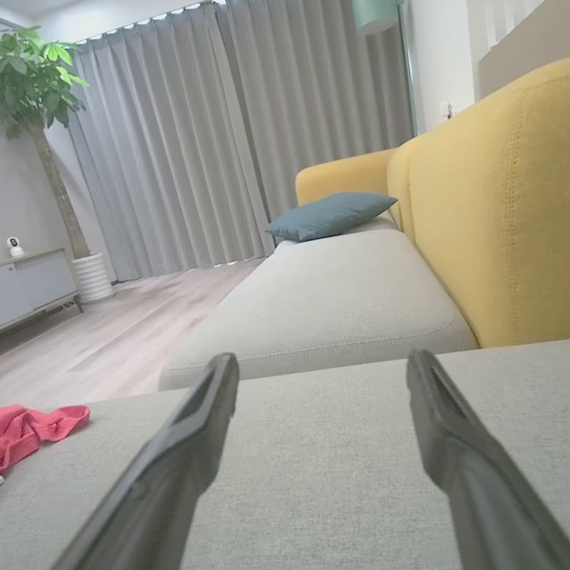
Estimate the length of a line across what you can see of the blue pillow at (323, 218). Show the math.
True size ≈ 51.0 cm
Edges: (276, 236), (386, 196)
Size in pixels = √((386 - 276)² + (236 - 196)²) = 117 px
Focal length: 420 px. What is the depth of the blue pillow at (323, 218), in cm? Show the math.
Distance = focal length · true size / size in pixels = 420 · 51.0 / 117 = 183.1 cm
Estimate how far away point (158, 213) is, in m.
3.940
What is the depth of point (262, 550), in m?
0.260
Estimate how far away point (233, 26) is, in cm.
338.4
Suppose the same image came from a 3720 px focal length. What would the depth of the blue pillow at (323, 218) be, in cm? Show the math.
Distance = focal length · true size / size in pixels = 3720 · 51.0 / 117 = 1621.5 cm
